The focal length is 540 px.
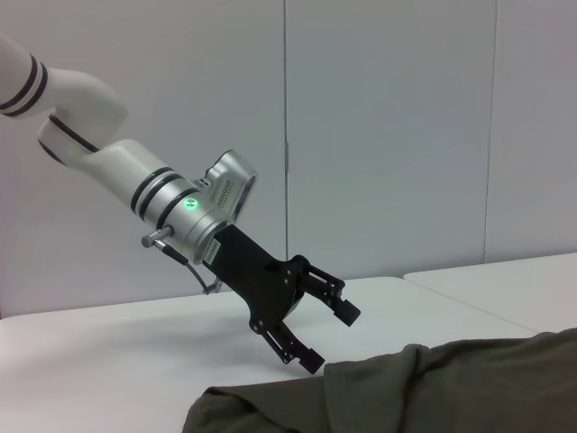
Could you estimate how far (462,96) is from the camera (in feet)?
3.141

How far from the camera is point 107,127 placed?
21.88 inches

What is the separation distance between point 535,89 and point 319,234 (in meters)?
0.493

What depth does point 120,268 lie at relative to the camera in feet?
2.560

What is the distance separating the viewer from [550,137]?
3.423 feet

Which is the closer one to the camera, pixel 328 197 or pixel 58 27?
pixel 58 27

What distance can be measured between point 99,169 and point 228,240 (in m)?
0.146

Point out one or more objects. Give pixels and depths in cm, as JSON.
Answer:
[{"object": "cloth", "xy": [433, 388], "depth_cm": 48.0}, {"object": "plain white wall", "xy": [387, 117], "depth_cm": 90.9}]

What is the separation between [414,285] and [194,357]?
1.348 ft

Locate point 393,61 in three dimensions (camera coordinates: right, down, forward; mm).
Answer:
(162, -254, 896)

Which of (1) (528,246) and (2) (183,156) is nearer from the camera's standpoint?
(2) (183,156)

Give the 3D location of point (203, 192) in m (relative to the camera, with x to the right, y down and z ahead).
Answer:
(-0.097, -0.027, 0.587)

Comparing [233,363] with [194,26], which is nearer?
[233,363]

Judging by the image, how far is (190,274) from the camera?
822mm

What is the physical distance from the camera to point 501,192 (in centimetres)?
102.4

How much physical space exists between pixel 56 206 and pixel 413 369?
0.508 meters

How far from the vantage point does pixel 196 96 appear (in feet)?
2.577

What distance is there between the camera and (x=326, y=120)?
2.849 ft
